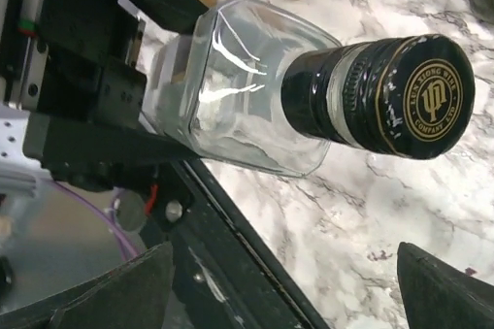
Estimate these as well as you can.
(1) Moving the bottle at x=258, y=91 horizontally to reach the black cap at x=409, y=87: right or left?
Solution: Right.
(2) Robot gripper fingers open to 0.02 m: is the black cap at x=409, y=87 too wide to fit between them? (yes/no)
Solution: Yes.
(3) The black cap at x=409, y=87 is staying where it is; to get the bottle there, must it go farther from the camera or closer to it?
Solution: Closer.
